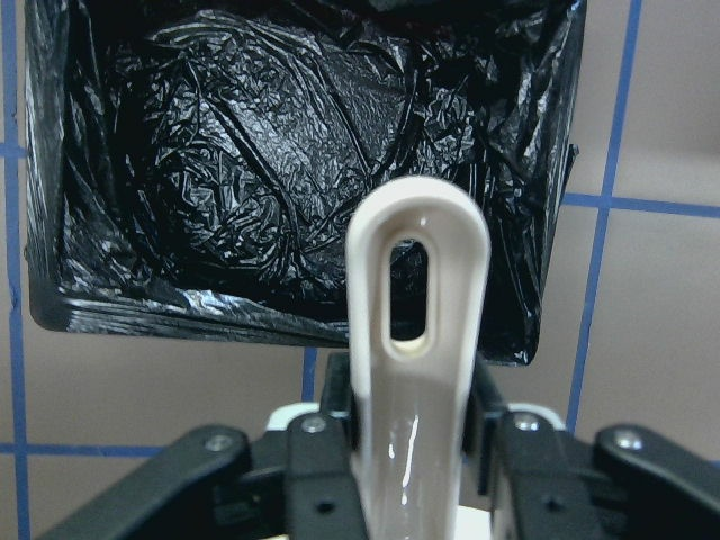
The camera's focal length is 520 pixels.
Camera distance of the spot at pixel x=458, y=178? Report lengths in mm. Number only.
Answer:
381
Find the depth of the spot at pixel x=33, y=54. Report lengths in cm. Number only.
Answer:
31.0
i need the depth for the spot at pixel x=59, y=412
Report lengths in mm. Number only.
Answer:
435
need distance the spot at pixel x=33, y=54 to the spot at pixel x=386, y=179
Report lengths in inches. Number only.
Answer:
9.3
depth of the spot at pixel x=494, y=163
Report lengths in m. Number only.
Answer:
0.373
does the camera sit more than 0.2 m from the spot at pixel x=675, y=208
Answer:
Yes.
